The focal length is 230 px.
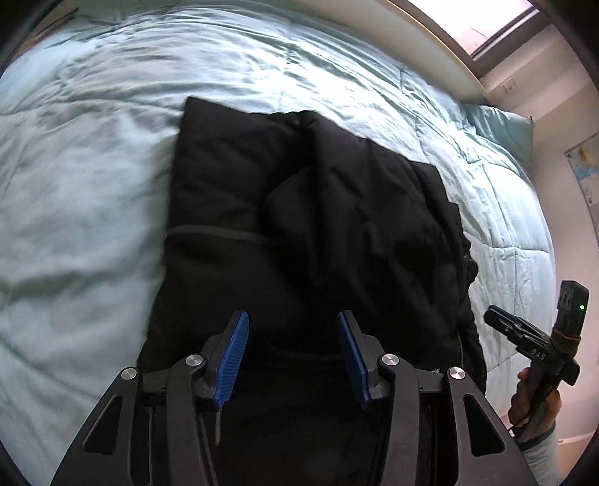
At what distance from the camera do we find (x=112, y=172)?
0.17 metres

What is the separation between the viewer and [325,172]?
18.8 cm

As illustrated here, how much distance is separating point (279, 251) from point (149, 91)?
0.963 feet

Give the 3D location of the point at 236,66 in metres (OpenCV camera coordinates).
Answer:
(-0.102, -0.319, 0.292)

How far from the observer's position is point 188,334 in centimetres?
13.3

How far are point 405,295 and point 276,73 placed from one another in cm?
41.2

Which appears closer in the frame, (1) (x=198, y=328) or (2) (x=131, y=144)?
(1) (x=198, y=328)

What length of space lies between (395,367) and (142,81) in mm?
412

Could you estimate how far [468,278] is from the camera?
285mm

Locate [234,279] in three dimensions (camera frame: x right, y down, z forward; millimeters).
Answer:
(-42, 18, 155)

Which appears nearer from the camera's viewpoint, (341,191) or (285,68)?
(341,191)

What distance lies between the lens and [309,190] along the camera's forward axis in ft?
0.61

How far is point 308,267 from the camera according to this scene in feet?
0.55

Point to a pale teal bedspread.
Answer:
(75, 186)

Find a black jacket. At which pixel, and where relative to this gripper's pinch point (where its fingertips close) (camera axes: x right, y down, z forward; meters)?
(299, 224), offset (0.003, -0.056, 0.042)

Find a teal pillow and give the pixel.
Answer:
(502, 131)

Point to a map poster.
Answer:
(588,175)

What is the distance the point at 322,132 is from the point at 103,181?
0.746 feet

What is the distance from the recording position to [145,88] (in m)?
0.21

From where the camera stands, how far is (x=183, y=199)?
0.17 m

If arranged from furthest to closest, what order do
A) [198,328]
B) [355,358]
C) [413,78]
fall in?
[413,78]
[198,328]
[355,358]
